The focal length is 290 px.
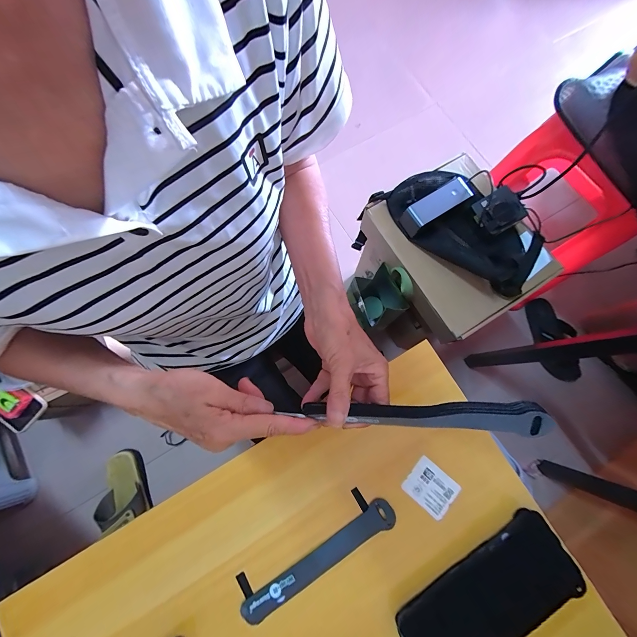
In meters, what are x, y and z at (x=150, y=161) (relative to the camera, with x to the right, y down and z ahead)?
(-0.085, -0.079, 0.144)

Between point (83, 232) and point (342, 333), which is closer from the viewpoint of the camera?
point (83, 232)

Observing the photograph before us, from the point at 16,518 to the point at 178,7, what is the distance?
1068 millimetres

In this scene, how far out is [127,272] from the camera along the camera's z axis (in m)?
0.207

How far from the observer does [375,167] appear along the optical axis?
155.1 cm

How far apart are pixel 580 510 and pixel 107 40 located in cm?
116.6

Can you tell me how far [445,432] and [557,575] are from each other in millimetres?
183

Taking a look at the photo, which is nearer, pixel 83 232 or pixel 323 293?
pixel 83 232

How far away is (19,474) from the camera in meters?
0.786

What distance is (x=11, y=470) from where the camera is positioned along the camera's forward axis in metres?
0.772

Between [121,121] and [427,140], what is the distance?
1.485 meters

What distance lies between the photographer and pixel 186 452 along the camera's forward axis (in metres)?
0.806

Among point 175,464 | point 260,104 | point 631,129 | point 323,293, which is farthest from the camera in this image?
point 175,464

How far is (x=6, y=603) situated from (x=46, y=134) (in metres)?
0.521

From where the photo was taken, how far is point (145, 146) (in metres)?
0.141

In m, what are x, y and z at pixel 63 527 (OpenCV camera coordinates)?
(-0.655, 0.536, 0.736)

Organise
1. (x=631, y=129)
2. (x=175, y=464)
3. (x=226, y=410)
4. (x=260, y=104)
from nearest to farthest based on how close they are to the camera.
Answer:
(x=260, y=104) < (x=226, y=410) < (x=631, y=129) < (x=175, y=464)

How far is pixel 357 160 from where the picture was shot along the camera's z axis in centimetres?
159.4

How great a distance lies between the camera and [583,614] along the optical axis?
12.90 inches

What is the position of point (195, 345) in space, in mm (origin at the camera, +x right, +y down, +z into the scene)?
(-164, 37, 382)

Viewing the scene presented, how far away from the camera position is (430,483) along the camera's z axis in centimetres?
35.5

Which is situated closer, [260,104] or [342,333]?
[260,104]

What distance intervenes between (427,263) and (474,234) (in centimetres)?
11.1
